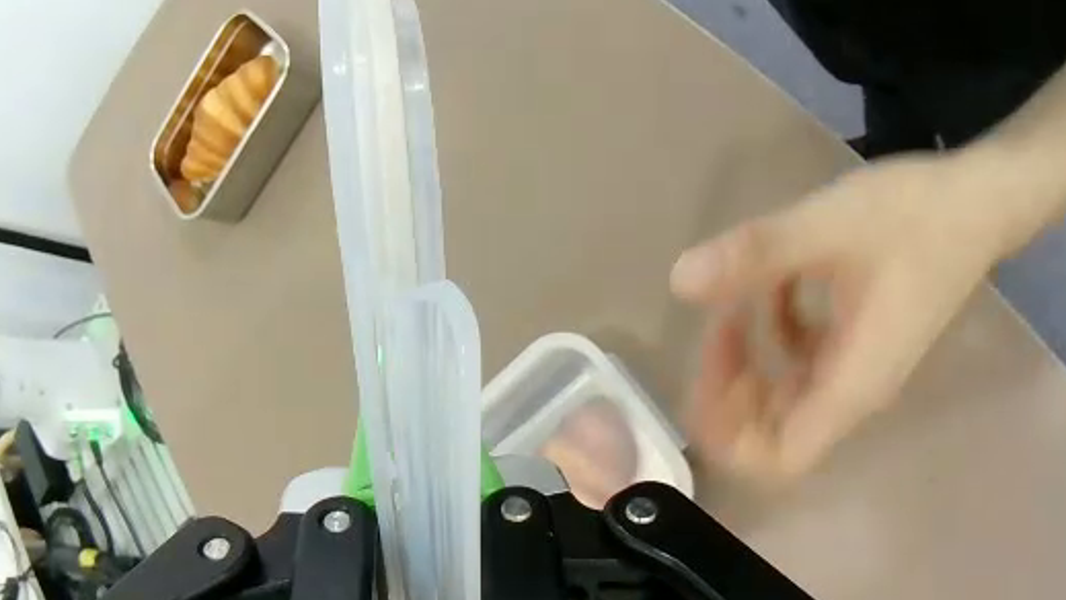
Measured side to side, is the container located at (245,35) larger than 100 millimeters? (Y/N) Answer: Y
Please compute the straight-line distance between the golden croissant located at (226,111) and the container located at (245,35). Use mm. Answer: 80
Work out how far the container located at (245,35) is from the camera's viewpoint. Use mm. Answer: 680
